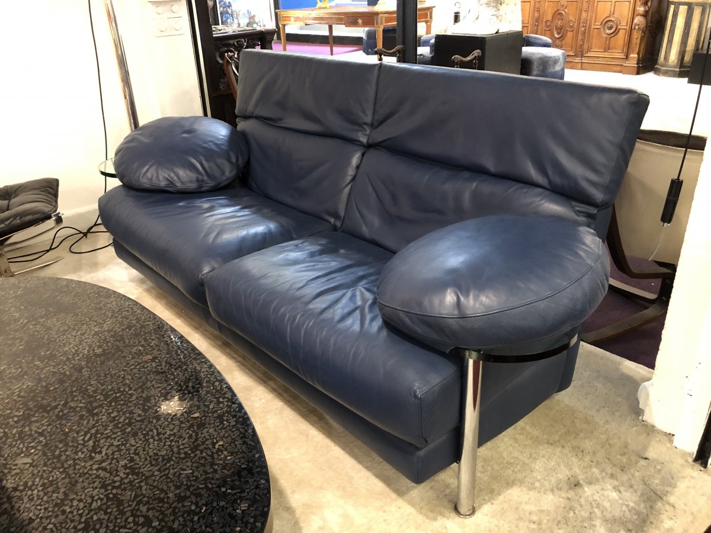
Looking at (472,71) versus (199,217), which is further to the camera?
(199,217)

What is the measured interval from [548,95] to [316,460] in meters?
1.12

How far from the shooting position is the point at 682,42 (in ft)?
7.36

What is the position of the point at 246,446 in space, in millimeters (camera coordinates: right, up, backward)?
(-190, -313, -1010)

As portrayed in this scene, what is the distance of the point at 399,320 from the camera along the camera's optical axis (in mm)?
1214

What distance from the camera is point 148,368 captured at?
1237 millimetres

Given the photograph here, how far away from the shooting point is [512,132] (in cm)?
154

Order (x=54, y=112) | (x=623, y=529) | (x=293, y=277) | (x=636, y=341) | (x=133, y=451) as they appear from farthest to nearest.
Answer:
(x=54, y=112)
(x=636, y=341)
(x=293, y=277)
(x=623, y=529)
(x=133, y=451)

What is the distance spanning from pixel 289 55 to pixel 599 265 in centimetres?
152

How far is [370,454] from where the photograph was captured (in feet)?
5.06

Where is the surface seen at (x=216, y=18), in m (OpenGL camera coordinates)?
(-0.83, 1.48, -3.47)

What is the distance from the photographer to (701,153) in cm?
165

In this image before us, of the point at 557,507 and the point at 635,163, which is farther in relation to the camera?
the point at 635,163

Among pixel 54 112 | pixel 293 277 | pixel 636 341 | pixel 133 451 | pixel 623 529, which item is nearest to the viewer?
pixel 133 451

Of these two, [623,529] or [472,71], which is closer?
[623,529]

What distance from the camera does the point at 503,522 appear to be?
1330 millimetres

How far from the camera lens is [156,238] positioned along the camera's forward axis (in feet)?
6.47

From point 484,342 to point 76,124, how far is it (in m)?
2.65

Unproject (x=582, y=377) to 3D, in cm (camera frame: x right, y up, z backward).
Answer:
(71, -35, -181)

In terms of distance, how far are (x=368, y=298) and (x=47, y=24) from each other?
230 centimetres

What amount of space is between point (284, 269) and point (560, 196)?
77cm

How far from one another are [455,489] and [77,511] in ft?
2.87

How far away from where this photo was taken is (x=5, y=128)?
2.76 m
